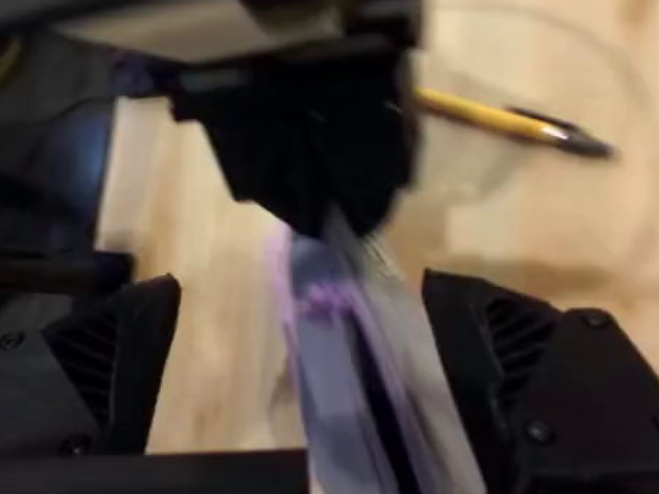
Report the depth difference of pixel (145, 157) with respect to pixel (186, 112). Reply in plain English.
The difference in camera distance, pixel (145, 157) minus pixel (186, 112), is 20.6 centimetres.
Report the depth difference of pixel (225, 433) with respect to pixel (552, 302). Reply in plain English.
The difference in camera distance, pixel (225, 433) minus pixel (552, 302), is 4.8 centimetres.
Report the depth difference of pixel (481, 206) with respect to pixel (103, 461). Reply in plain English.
The difference in camera distance, pixel (481, 206) minus pixel (103, 461), is 22.8 centimetres.
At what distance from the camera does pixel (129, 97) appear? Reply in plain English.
The depth of pixel (129, 97) is 42.4 centimetres.
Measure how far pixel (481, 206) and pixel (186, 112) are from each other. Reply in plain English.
The Euclidean distance from pixel (481, 206) to pixel (186, 112) measures 19.3 centimetres.
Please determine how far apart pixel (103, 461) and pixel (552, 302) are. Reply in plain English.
Pixel (103, 461) and pixel (552, 302) sit about 26.8 centimetres from each other.
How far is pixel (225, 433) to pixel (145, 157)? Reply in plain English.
A string stretched from pixel (225, 433) to pixel (145, 157) would measure 21.7 centimetres.
